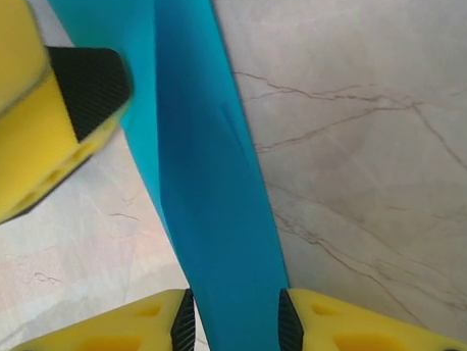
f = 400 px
Using the gripper's own axes, the move from the fingertips to the paper at (204, 165) is 0.9 centimetres left, 2.1 centimetres up and 3.1 centimetres forward.
